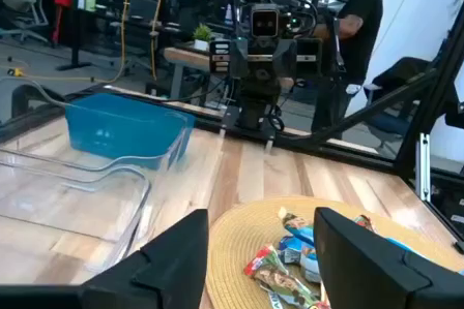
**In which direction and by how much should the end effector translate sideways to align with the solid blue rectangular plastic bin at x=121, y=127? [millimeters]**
175 mm to the left

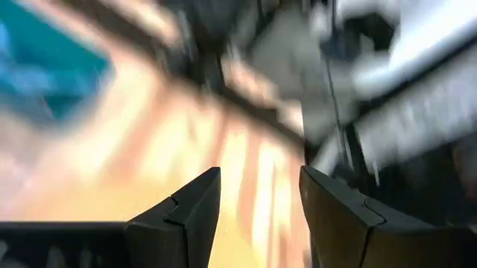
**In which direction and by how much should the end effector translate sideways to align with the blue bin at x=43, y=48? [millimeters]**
309 mm to the left

